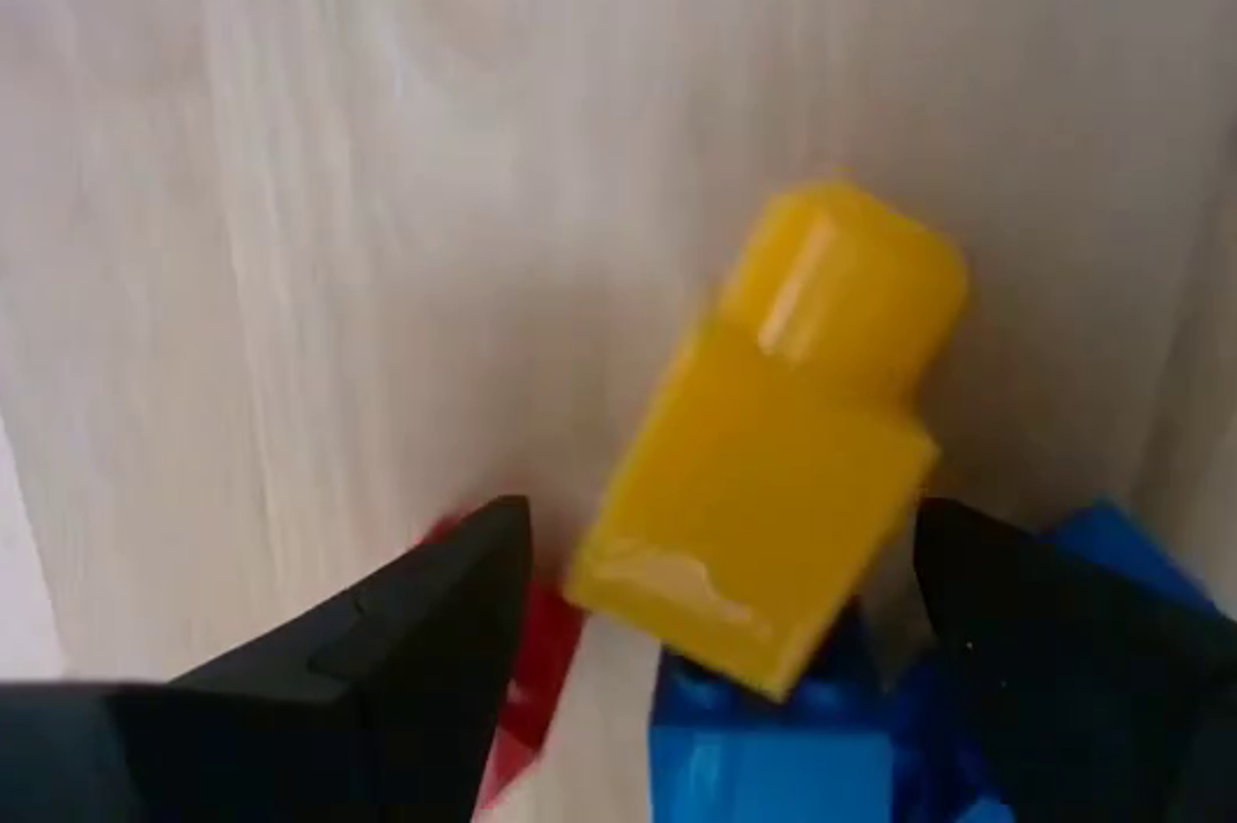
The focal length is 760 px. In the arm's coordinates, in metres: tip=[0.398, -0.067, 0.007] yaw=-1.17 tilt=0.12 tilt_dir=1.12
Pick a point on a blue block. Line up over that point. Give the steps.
Blue block: at (752, 731)
Spot straight below the gripper: (722, 542)
Offset right in the picture ≈ 0.005 m
Offset up in the picture ≈ -0.015 m
Picture right, in the arm's axes = (cos(yaw), sin(yaw)) = (cos(-1.17), sin(-1.17)) = (0.390, -0.921)
Picture up, in the arm's axes = (-sin(yaw), cos(yaw)) = (0.921, 0.390)
Move = offset right × picture right + offset up × picture up = 0.005 × (0.390, -0.921) + (-0.015) × (0.921, 0.390) = (-0.012, -0.010) m
Target = tip + move = (0.398, -0.067) + (-0.012, -0.010) = (0.386, -0.077) m
Distance to move = √((-0.012)² + (-0.010)²) = 0.016 m
Lined up to begin with (within 0.02 m)? 0.016 < 0.02, so yes
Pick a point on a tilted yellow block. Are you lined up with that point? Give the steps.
Tilted yellow block: at (775, 461)
Spot straight below the gripper: (722, 542)
Offset right in the picture ≈ 0.005 m
Offset up in the picture ≈ 0.020 m
Picture right, in the arm's axes = (cos(yaw), sin(yaw)) = (cos(-1.17), sin(-1.17)) = (0.390, -0.921)
Picture up, in the arm's axes = (-sin(yaw), cos(yaw)) = (0.921, 0.390)
Move = offset right × picture right + offset up × picture up = 0.005 × (0.390, -0.921) + 0.020 × (0.921, 0.390) = (0.020, 0.003) m
Target = tip + move = (0.398, -0.067) + (0.020, 0.003) = (0.418, -0.064) m
Distance to move = √(0.020² + 0.003²) = 0.02022 m
Lined up (within 0.02 m)? 0.02022 ≥ 0.02, so no
